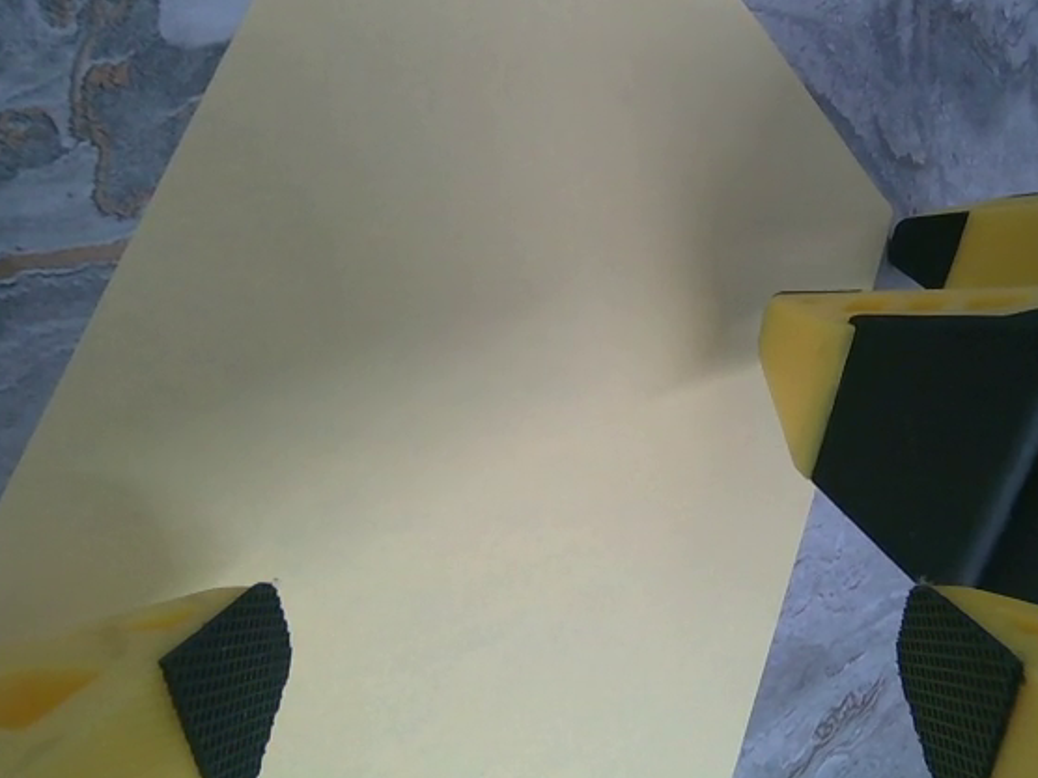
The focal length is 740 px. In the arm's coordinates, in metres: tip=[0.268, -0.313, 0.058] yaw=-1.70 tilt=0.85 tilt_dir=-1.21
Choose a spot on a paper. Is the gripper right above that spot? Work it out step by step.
Paper: pixel (413, 368)
Spot straight below the gripper: (406, 541)
Offset right in the picture ≈ 0.001 m
Offset up in the picture ≈ 0.030 m
Picture right, in the arm's axes = (cos(yaw), sin(yaw)) = (cos(-1.70), sin(-1.70)) = (-0.129, -0.992)
Picture up, in the arm's axes = (-sin(yaw), cos(yaw)) = (0.992, -0.129)
Move = offset right · picture right + offset up · picture up = 0.001 · (-0.129, -0.992) + 0.030 · (0.992, -0.129) = (0.030, -0.005) m
New position = tip + move = (0.268, -0.313) + (0.030, -0.005) = (0.298, -0.318) m
Distance to move = √(0.030² + (-0.005)²) = 0.030 m
Lined up (within 0.02 m)? 0.030 ≥ 0.02, so no
